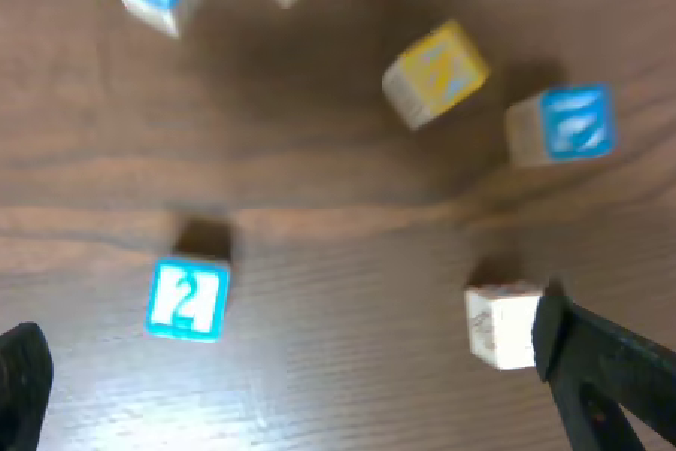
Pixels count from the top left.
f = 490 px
Prompt: how much distance between gripper fingers and the pale cube near column 503, row 324
Measure in metres. Digits only.
Response: 0.150

Prompt: What forward advance puts the fingertips level with the blue cube near column 187, row 297? Measure in metres. Digits only.
Response: 0.088

Prompt: Left or right of the claw is the blue cube near column 187, row 297?
Response: left

